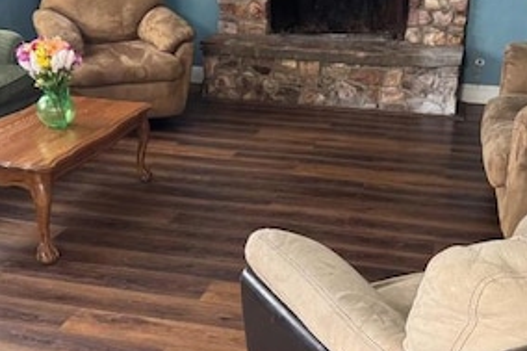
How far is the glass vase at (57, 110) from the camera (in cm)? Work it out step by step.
Endpoints: (55, 86), (55, 130)
Real size ≈ 19.1 cm
Size in pixels = 130 - 86 = 44 px
Focal length ≈ 830 px
Distance from the camera = focal length * real size / size in pixels = 830 * 19.1 / 44 = 360.3 cm
